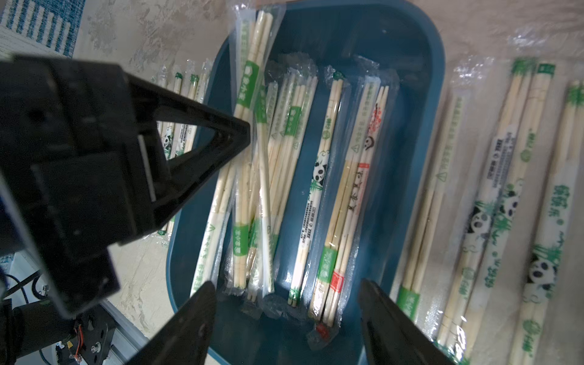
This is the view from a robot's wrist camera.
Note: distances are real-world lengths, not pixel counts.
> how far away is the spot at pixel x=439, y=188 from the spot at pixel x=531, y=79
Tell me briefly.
Best guess: 88 millimeters.
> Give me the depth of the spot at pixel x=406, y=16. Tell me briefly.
The spot at pixel x=406, y=16 sits about 117 millimeters away.
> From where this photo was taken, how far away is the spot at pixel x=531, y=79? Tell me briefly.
139 millimeters, roughly.
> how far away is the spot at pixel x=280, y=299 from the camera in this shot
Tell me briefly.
Depth: 187 millimeters.
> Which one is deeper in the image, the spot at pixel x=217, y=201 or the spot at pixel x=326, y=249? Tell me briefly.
The farther one is the spot at pixel x=326, y=249.
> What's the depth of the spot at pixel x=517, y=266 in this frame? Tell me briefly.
The spot at pixel x=517, y=266 sits about 135 millimeters away.
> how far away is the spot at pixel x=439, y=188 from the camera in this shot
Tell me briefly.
Roughly 154 millimeters.
